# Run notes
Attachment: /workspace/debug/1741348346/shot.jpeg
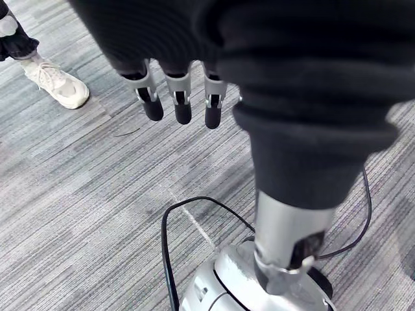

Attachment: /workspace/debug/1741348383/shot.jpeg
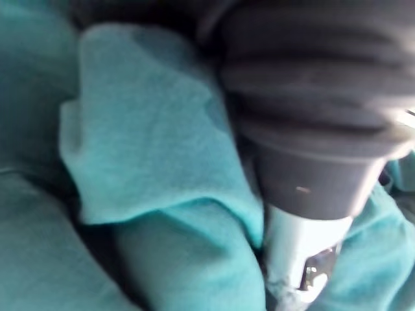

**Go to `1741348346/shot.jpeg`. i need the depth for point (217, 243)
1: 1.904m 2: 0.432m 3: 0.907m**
2

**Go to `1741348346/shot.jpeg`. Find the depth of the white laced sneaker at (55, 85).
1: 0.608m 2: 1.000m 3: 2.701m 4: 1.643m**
1

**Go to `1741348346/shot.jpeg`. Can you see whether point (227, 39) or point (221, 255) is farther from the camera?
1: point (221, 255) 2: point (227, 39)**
1

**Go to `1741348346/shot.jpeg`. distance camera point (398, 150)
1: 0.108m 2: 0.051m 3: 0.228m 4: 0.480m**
4

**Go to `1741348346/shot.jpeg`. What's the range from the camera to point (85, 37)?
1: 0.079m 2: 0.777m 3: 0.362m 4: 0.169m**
2

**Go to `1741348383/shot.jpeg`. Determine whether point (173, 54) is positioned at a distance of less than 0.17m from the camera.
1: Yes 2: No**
1

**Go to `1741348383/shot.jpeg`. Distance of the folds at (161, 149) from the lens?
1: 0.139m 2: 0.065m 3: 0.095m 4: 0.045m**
2

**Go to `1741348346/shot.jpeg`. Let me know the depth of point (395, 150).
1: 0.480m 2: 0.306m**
1

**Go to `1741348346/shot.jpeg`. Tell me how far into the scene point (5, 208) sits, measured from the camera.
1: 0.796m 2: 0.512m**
2

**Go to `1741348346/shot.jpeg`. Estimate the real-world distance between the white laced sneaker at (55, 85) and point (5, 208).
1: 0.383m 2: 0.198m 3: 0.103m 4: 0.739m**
1

